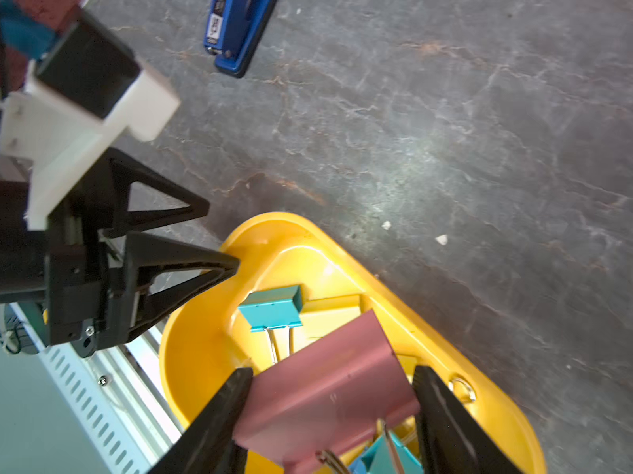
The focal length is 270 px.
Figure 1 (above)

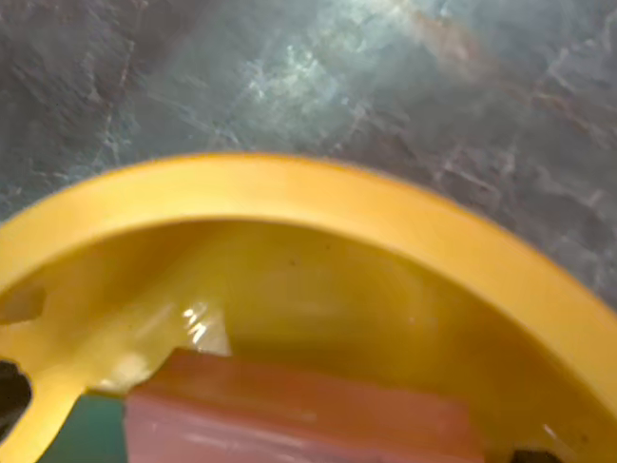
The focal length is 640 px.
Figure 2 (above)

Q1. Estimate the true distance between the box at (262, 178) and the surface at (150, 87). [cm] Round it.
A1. Straight line: 8 cm.

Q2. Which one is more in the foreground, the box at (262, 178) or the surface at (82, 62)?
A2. The box at (262, 178) is closer to the camera.

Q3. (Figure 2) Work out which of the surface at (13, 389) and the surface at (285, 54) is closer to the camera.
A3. That's the surface at (13, 389).

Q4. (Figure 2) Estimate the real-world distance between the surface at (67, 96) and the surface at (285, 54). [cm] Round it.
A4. About 5 cm.

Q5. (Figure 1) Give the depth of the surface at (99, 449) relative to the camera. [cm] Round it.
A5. The depth is 29 cm.

